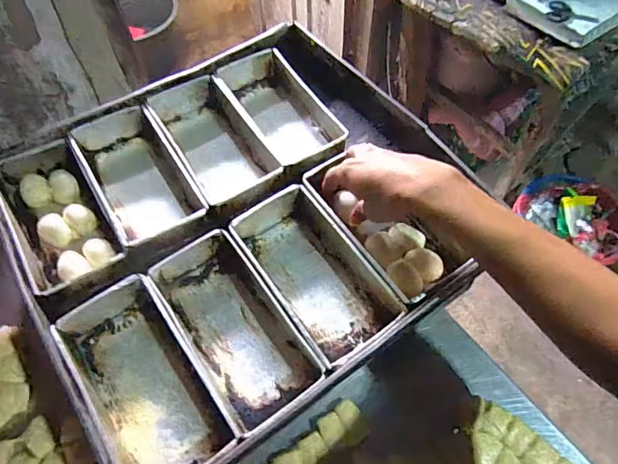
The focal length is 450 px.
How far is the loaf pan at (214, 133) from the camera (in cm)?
58.9
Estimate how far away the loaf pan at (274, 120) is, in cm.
61.8
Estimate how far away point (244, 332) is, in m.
0.45
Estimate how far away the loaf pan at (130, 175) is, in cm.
56.0
